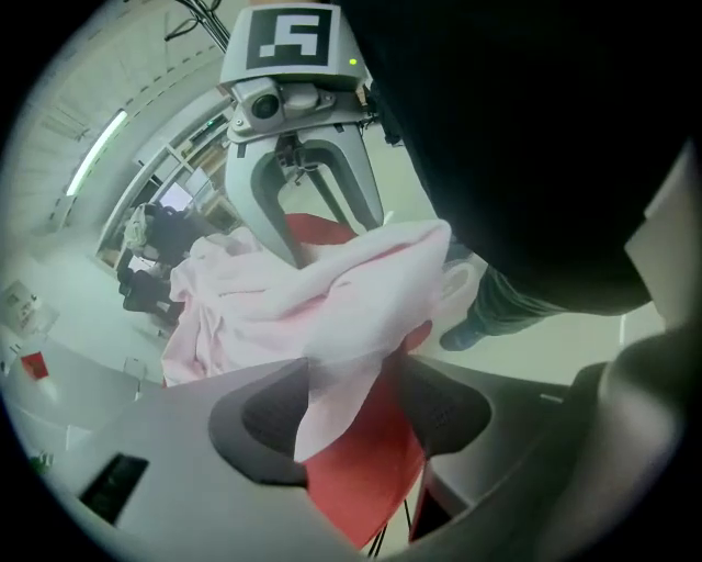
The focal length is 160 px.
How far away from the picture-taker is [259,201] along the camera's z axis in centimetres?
10.6

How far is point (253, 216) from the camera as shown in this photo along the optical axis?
0.109 m

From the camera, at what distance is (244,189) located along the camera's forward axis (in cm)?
9.8

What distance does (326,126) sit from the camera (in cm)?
9.4

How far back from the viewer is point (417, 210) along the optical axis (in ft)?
4.401

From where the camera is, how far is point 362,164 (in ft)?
0.363

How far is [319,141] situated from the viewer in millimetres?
98

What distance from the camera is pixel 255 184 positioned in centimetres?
9.9

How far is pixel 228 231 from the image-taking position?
2.007m
